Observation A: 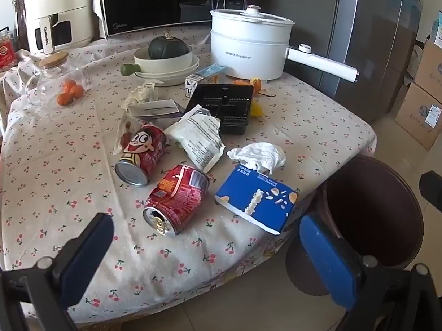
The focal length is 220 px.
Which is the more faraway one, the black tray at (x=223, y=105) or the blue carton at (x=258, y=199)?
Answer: The black tray is the farther one.
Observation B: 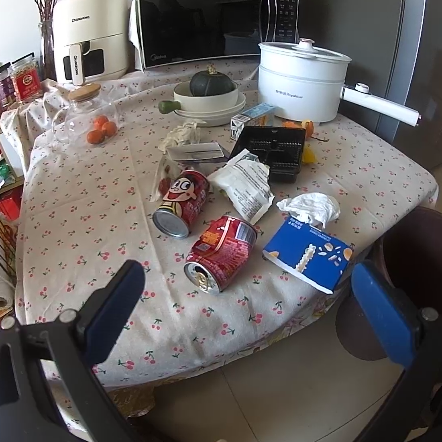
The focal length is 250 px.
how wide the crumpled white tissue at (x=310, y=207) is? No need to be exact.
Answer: About 7 cm.
